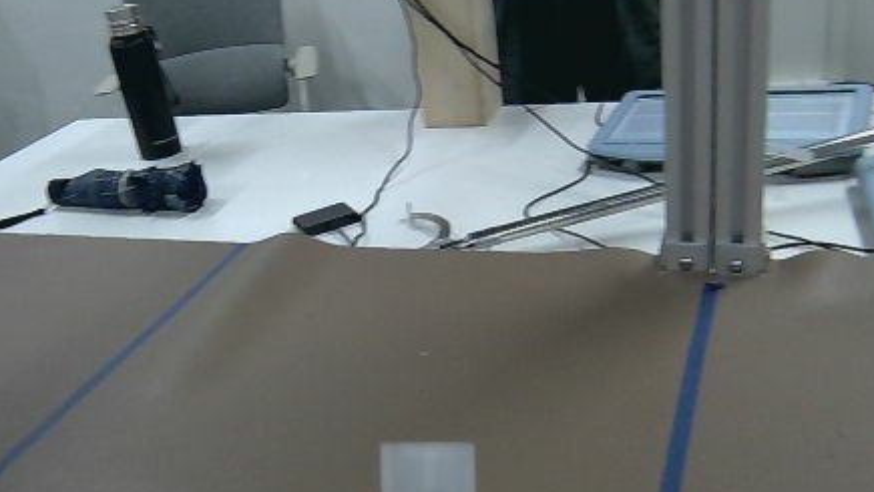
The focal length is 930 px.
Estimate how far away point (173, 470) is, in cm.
55.4
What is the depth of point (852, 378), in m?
0.523
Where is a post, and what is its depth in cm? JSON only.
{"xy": [712, 67], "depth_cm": 57.8}
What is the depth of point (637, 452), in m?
0.499
